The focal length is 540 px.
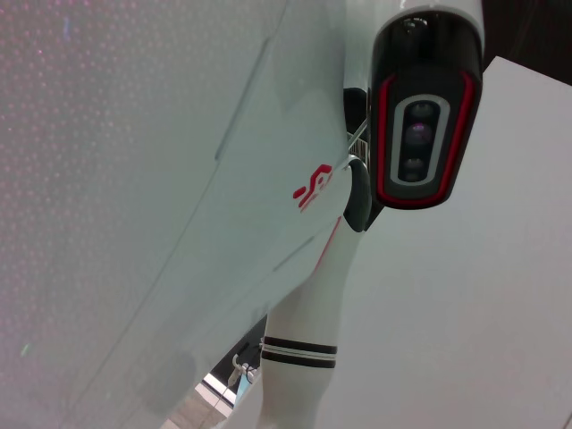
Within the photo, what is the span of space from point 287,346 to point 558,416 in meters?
0.510

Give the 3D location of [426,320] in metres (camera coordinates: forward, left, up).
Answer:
(0.832, -0.206, -0.159)

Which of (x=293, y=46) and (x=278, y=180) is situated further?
(x=278, y=180)

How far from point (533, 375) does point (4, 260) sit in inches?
30.82

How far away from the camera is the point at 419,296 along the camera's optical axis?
33.33 inches

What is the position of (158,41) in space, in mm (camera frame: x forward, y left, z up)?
(165, 40, 53)

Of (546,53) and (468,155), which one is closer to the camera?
(468,155)

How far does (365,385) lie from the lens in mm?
808

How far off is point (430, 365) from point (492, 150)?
37.6cm

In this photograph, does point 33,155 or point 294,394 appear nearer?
point 33,155

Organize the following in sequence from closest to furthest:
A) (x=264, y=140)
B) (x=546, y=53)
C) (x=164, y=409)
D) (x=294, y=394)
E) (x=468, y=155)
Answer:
(x=264, y=140), (x=164, y=409), (x=294, y=394), (x=468, y=155), (x=546, y=53)

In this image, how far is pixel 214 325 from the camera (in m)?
0.307

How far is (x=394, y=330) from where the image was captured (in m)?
0.832

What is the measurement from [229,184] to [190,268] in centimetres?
4.3

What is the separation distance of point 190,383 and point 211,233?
0.454 ft

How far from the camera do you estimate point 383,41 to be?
0.763 ft

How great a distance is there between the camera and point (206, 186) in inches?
8.37

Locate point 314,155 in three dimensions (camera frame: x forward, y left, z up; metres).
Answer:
(0.260, -0.011, 0.030)

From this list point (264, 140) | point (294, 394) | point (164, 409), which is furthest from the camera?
point (294, 394)

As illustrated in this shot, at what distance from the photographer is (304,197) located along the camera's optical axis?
10.92 inches

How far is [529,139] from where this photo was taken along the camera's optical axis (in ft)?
3.004

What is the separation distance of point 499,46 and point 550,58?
0.301 m

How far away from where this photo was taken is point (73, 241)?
0.584ft
